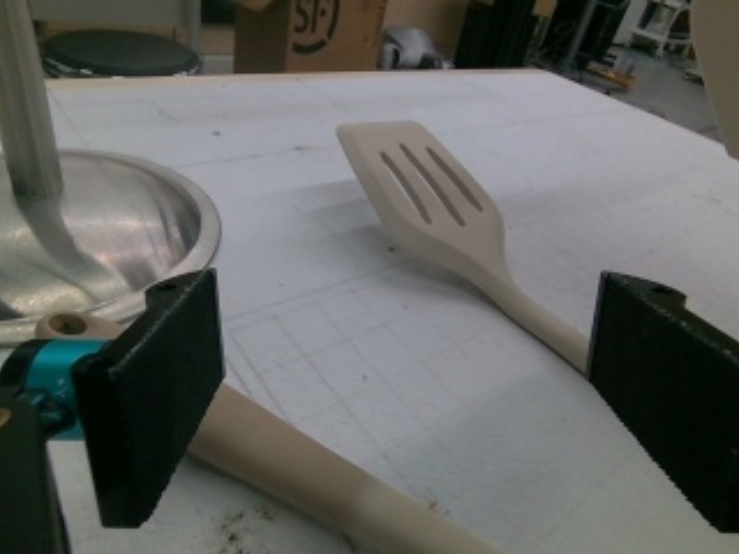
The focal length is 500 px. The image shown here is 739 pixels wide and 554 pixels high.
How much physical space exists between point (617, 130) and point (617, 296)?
51.7 centimetres

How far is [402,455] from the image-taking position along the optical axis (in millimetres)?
164

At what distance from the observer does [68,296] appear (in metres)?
0.19

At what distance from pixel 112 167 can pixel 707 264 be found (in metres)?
0.36

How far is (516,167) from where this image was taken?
1.271 feet

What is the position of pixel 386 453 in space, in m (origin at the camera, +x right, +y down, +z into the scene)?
(0.006, 0.058, 0.164)

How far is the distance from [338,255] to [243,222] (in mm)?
51

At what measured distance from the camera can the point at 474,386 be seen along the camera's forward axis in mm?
196

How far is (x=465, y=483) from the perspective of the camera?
0.16 meters

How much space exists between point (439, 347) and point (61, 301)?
0.15 meters

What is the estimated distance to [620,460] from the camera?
181 mm

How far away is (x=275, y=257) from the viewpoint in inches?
9.30

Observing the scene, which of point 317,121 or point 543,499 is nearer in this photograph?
point 543,499

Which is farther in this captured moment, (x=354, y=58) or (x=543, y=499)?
(x=354, y=58)

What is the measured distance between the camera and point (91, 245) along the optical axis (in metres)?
0.21

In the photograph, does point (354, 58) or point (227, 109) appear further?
point (354, 58)

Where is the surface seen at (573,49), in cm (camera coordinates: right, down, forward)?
(130.7, -145.8, 322.2)

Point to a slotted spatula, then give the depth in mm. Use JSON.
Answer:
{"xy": [439, 208], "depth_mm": 251}
